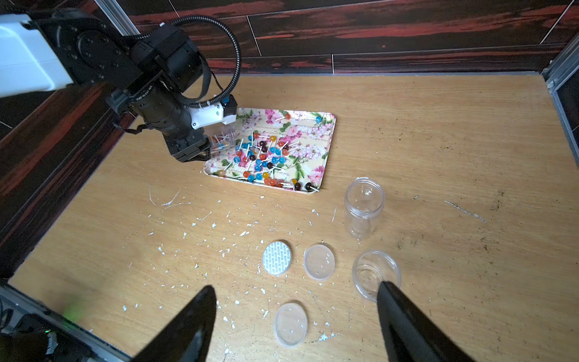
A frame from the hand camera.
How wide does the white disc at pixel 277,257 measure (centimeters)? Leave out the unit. 5.4
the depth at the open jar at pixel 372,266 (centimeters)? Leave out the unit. 33.9
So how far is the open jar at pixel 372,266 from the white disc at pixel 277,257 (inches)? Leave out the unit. 6.5
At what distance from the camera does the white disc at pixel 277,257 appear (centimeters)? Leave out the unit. 37.2
